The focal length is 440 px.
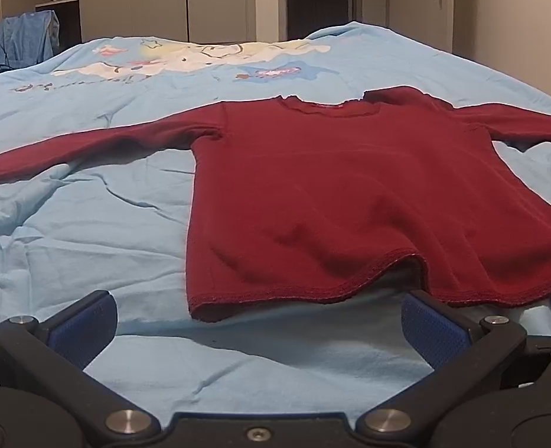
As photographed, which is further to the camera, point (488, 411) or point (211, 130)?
point (211, 130)

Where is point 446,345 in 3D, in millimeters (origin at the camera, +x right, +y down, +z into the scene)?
(47, 34, 114)

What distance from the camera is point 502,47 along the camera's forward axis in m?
2.28

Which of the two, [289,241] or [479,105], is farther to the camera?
[479,105]

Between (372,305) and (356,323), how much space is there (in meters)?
0.02

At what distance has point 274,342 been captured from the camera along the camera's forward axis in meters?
0.27

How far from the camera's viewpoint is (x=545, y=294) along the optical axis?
0.933 feet

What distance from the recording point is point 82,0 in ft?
9.09

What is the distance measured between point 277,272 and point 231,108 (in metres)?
0.47

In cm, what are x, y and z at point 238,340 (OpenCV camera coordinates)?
(-2.3, 7.5, 27.8)

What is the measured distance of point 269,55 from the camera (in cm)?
140.9

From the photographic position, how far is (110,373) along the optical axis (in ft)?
0.80

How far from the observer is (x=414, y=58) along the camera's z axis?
113.2 centimetres

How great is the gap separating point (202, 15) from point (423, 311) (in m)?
3.21

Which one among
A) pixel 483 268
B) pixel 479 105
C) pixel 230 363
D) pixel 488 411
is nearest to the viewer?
pixel 488 411

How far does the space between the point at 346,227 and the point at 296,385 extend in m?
0.16

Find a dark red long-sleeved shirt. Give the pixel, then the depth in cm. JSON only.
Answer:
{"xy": [349, 194], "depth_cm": 42.0}

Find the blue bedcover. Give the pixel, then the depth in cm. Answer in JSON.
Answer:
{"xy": [48, 242], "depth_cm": 35.3}

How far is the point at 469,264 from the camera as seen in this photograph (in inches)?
12.19
